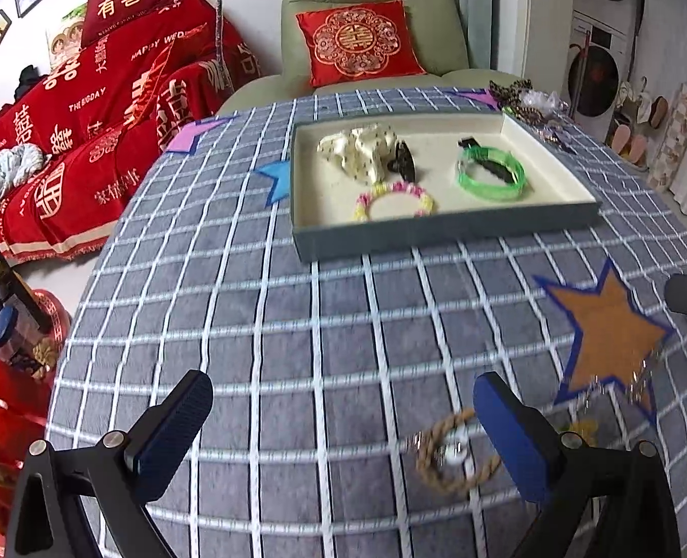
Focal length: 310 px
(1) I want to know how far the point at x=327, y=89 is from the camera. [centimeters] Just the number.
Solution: 92.3
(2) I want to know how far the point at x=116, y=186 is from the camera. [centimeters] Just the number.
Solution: 91.7
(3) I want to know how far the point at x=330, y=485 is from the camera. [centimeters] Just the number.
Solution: 14.0
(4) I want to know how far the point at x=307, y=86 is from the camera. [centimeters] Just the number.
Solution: 93.3
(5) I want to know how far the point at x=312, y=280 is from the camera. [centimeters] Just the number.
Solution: 23.2
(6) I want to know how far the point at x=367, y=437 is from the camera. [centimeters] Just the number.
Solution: 15.7
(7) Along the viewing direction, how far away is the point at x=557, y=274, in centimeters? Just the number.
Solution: 21.2
